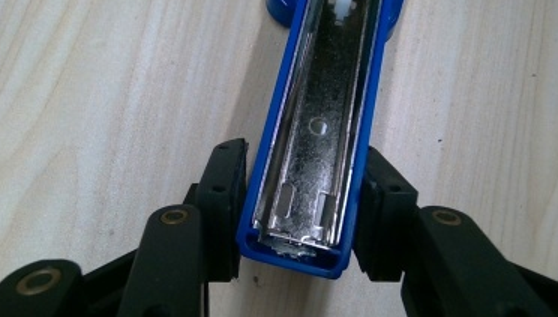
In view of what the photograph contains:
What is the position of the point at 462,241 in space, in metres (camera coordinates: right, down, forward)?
(0.036, 0.016, 0.065)

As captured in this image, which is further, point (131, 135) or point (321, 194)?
point (131, 135)

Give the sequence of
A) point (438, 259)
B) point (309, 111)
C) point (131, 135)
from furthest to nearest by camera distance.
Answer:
point (131, 135) > point (309, 111) > point (438, 259)

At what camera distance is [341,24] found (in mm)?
88

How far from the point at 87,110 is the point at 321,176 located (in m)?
0.092

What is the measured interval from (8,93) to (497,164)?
0.606 ft

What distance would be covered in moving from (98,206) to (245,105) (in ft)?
0.209

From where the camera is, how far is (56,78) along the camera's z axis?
11.9 centimetres

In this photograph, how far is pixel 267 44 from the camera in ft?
0.417

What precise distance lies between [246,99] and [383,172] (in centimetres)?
6.1

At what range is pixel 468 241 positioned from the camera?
0.212ft

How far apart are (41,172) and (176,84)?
5.7 centimetres

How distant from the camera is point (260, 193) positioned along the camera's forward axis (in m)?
0.078

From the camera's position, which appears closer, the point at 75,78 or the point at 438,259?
the point at 438,259

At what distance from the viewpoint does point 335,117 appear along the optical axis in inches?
3.28

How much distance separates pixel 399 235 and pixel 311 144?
1.18 inches

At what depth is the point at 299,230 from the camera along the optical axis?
7.7 cm

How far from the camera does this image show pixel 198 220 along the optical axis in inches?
2.74

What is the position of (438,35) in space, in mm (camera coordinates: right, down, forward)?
(64, -49, 133)

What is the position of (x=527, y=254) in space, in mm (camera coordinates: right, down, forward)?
(91, 35, 120)

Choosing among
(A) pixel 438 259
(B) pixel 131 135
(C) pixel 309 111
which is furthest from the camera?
(B) pixel 131 135

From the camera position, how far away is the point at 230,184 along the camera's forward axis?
0.077m

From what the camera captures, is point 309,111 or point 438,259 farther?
point 309,111
